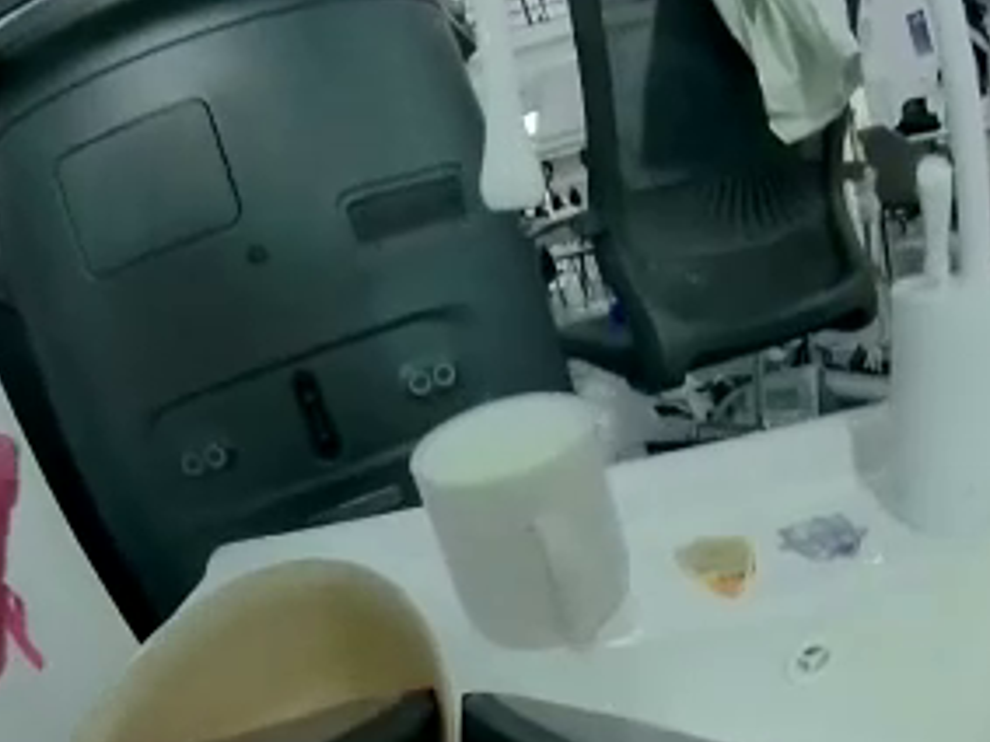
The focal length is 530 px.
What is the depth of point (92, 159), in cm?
40.3
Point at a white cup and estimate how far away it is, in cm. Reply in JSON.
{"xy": [522, 516], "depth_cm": 19.7}
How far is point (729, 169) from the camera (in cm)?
69.7
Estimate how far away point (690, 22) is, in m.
0.55
